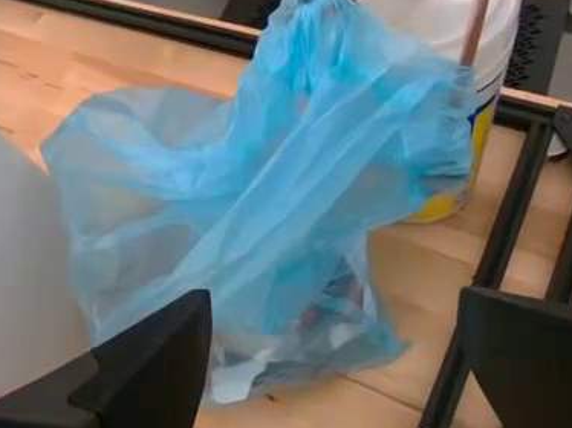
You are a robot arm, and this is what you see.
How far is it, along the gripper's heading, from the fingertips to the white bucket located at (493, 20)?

18.0 cm from the fingertips.

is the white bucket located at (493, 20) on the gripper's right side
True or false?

true

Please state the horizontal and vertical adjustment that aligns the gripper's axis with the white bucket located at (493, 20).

Move 9.6 cm to the right and 6.4 cm up.

